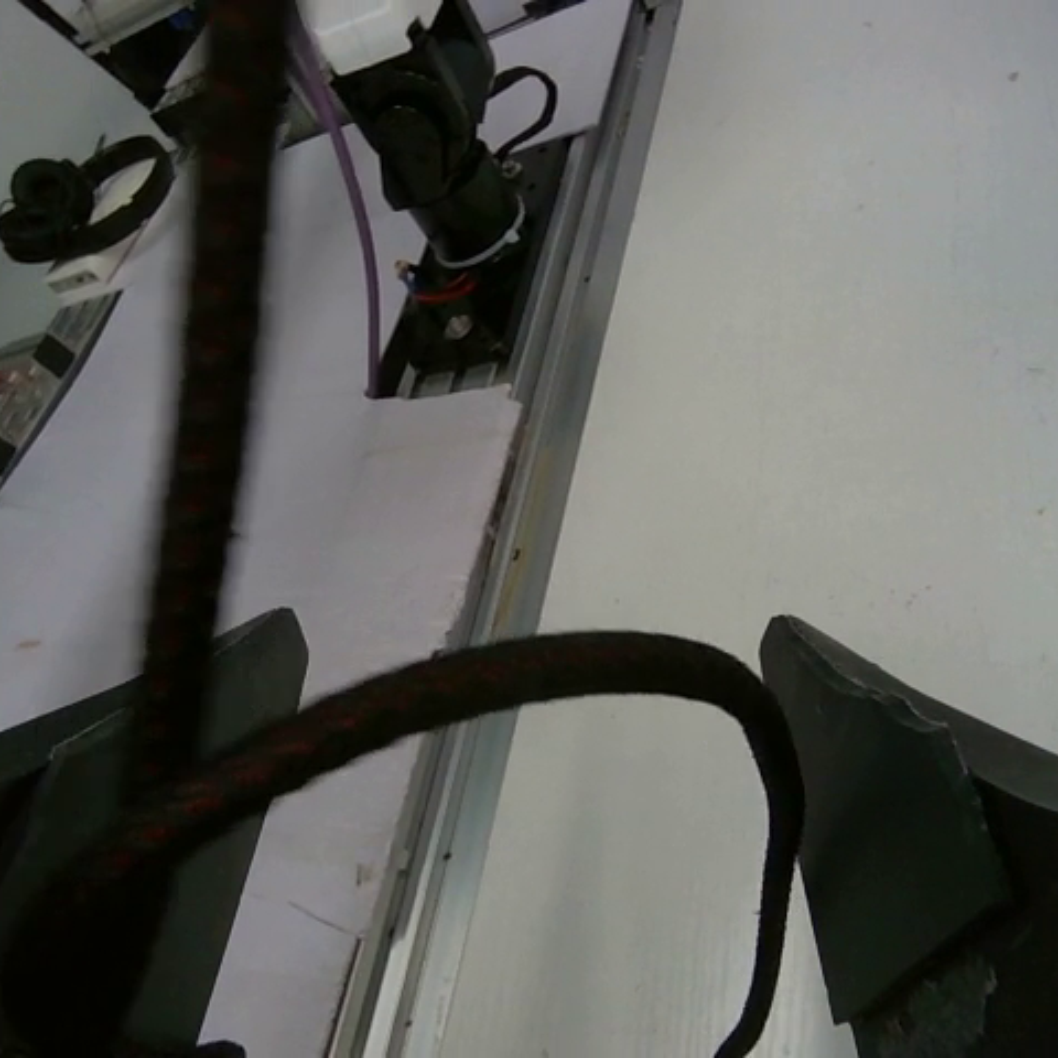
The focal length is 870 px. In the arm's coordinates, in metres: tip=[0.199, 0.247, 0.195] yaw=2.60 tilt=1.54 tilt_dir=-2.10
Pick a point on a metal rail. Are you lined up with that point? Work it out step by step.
Metal rail: at (545, 441)
Where the gripper would land, going straight down: (764, 901)
Offset right in the picture ≈ -0.085 m
Offset up in the picture ≈ 0.241 m
Picture right, in the arm's axes = (cos(yaw), sin(yaw)) = (cos(2.60), sin(2.60)) = (-0.857, 0.516)
Picture up, in the arm's axes = (-sin(yaw), cos(yaw)) = (-0.516, -0.857)
Move = offset right × picture right + offset up × picture up = -0.085 × (-0.857, 0.516) + 0.241 × (-0.516, -0.857) = (-0.052, -0.250) m
New position = tip + move = (0.199, 0.247) + (-0.052, -0.250) = (0.147, -0.003) m
Length of the move = √((-0.052)² + (-0.250)²) = 0.255 m
Lined up (within 0.02 m)? 0.255 ≥ 0.02, so no
